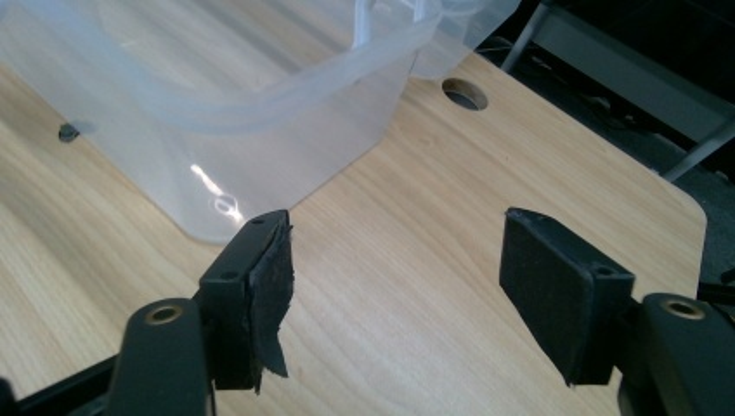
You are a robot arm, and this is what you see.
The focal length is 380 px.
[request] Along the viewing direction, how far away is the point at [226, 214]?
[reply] 20.0 cm
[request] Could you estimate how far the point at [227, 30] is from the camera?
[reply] 33.2 cm
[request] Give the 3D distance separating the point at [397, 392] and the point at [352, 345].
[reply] 3.2 cm
